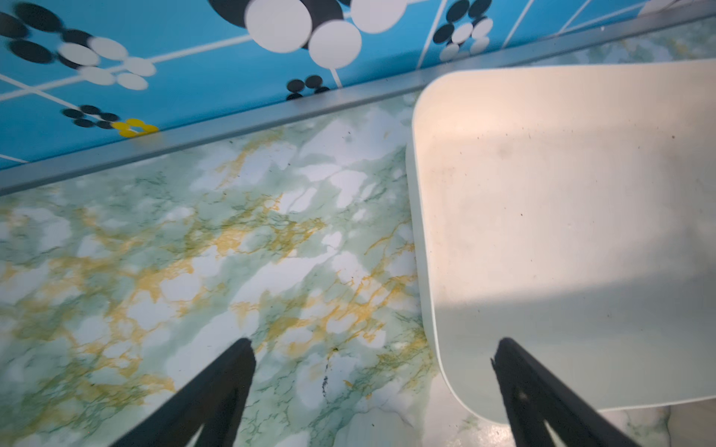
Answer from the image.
what is distance between the metal strip at (232,120) and the spot at (121,352)
A) 0.24 meters B) 0.34 meters
A

What is the distance between the camera and the spot at (280,126)?
A) 0.45 meters B) 0.10 meters C) 0.27 meters D) 0.17 meters
C

Give me the depth of the metal strip at (232,120).
A) 0.28 meters B) 0.54 meters
A

Looking at this photo, what's the depth of the spot at (448,311)?
A) 0.48 meters B) 0.25 meters
B

